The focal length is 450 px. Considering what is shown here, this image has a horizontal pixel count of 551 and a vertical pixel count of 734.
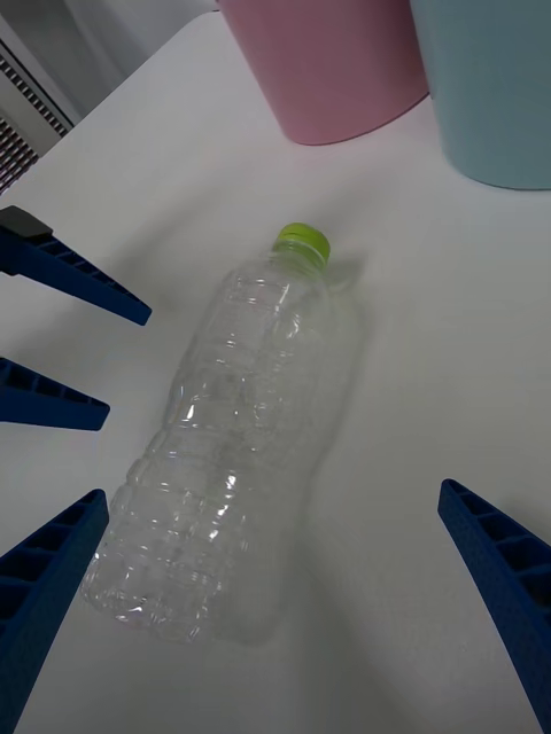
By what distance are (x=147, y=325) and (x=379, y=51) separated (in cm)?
24.8

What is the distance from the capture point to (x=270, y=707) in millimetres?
171

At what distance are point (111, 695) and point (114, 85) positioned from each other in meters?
1.795

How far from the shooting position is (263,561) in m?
0.203

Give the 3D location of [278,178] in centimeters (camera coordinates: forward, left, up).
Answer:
(36.4, -0.6, 15.6)

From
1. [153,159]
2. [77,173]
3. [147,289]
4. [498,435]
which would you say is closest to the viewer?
[498,435]

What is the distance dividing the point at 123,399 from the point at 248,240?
148 mm

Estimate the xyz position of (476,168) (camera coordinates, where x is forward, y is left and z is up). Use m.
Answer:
(0.255, -0.118, 0.116)

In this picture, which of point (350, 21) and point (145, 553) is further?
point (350, 21)

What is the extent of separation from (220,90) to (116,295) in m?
0.383

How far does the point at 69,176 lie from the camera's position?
61.1 cm

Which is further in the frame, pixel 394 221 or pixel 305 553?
pixel 394 221

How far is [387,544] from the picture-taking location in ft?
0.600

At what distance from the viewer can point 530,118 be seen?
0.210m

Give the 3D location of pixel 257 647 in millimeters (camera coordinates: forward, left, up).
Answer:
(185, 5, -115)

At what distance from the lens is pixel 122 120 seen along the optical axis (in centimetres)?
63.2

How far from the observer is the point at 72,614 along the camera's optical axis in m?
0.235

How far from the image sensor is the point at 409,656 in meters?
0.160

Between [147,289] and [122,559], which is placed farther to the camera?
[147,289]

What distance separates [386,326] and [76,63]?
198.2 centimetres

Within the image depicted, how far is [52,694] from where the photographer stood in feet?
0.708

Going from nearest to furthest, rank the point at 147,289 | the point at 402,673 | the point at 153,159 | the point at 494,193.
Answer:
the point at 402,673 < the point at 494,193 < the point at 147,289 < the point at 153,159

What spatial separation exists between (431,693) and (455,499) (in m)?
0.075
